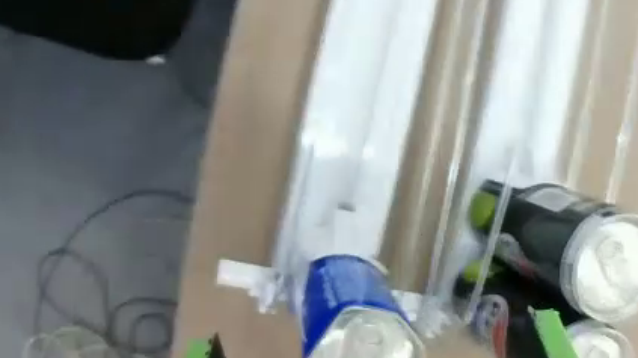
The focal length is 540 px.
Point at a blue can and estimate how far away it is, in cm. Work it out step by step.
Location: (361, 345)
Endpoints: (303, 356), (398, 306)
Span in the image = sqrt((398 - 303)^2 + (356 - 306)^2) = 107 px
Real span: about 4.7 cm
Distance = focal length * real span / span in the image = 540 * 4.7 / 107 = 23.7 cm
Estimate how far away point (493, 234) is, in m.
0.305
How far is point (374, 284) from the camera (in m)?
0.259
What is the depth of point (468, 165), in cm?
37.5
